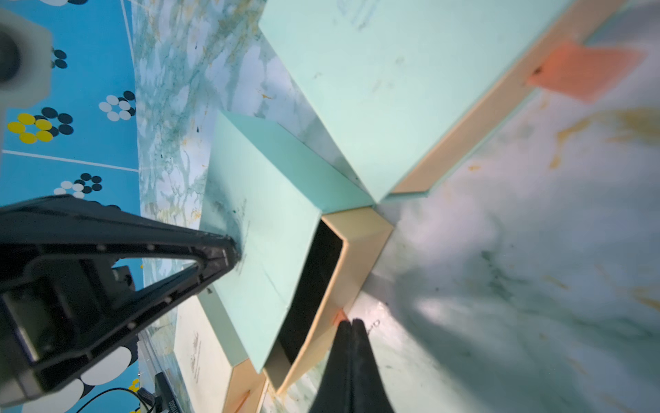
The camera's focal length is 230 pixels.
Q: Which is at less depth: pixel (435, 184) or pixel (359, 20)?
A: pixel (359, 20)
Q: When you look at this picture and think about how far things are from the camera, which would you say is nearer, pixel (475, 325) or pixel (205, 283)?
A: pixel (475, 325)
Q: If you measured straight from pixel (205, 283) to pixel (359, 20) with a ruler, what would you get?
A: 0.123 meters
